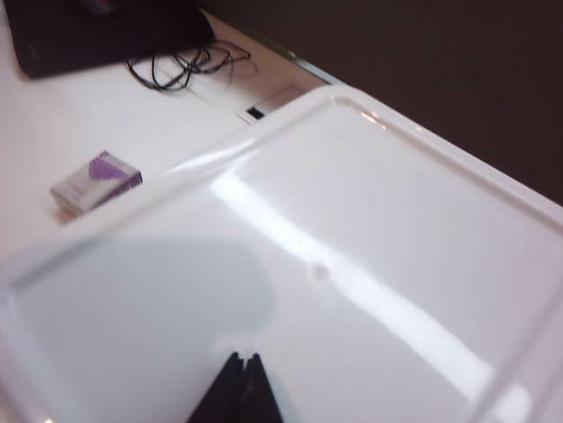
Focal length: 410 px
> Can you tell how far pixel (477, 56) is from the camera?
It's 42.0 cm away.
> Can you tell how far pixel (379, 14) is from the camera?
It's 47.9 cm away.
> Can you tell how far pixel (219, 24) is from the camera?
It's 71.2 cm away.
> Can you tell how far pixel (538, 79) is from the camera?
It's 38.9 cm away.
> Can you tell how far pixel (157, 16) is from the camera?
It's 67.5 cm away.
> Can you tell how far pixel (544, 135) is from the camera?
It's 41.5 cm away.
